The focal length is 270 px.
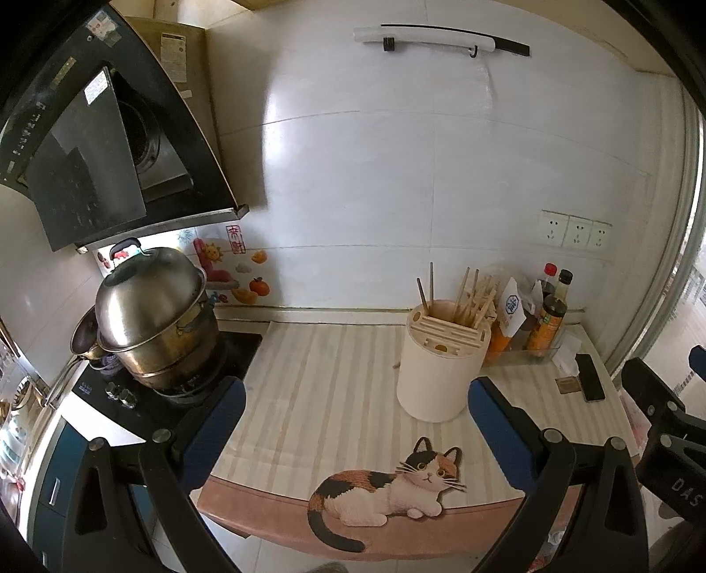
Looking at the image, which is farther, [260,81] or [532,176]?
[532,176]

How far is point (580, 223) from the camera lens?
1.569 feet

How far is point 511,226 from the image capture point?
531 mm

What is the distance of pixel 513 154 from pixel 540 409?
55.6cm

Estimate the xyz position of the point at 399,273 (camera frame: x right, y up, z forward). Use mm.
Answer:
(104, 64, 644)

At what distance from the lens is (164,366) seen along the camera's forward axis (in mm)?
437

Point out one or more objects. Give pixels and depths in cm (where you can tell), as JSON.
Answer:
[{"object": "range hood", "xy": [102, 144]}, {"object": "phone", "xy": [589, 382]}, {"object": "cream round utensil holder", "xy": [436, 370], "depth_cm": 39.7}, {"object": "steel steamer pot", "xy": [153, 318], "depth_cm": 40.2}]

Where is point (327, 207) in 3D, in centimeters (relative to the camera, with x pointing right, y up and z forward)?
(-6.2, 19.9, 55.9)

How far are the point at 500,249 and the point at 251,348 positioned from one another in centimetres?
68.0

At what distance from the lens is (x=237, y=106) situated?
1.366 ft

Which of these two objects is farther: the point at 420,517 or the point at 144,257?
the point at 144,257

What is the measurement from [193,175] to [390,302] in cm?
55.3

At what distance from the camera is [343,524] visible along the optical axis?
1.109 ft

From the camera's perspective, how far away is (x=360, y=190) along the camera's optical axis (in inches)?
20.82

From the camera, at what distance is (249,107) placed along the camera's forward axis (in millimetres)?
420

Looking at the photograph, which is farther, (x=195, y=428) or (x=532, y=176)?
(x=532, y=176)

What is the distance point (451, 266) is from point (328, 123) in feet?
1.383

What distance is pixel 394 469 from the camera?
0.420 metres
